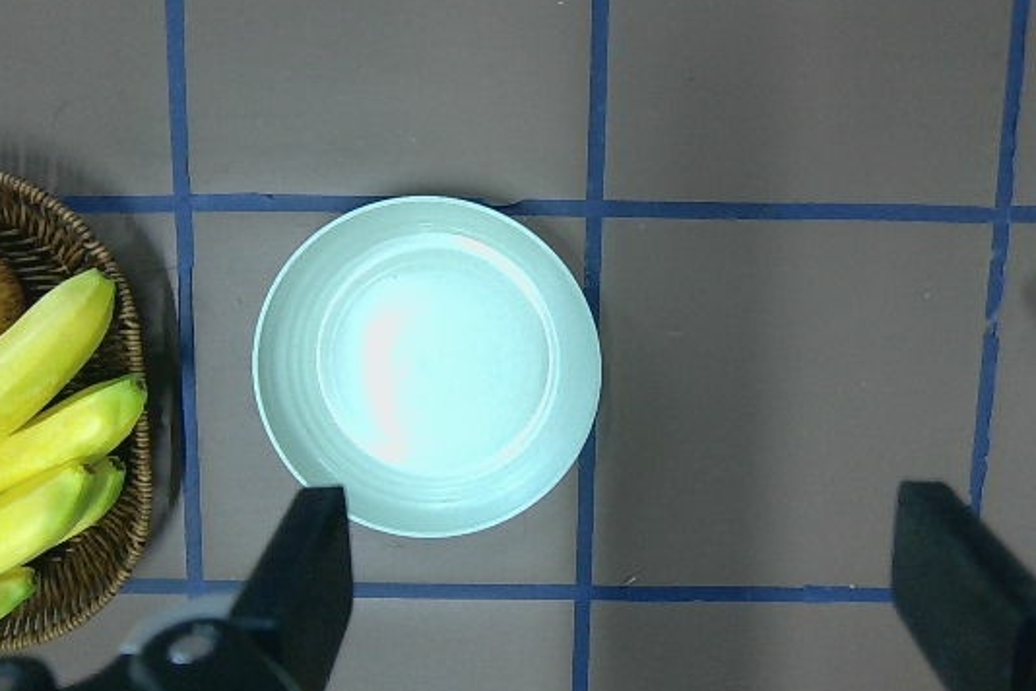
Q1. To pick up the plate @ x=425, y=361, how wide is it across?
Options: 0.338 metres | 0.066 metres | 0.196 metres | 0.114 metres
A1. 0.196 metres

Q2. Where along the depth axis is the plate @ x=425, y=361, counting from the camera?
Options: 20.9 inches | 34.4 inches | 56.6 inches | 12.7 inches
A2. 20.9 inches

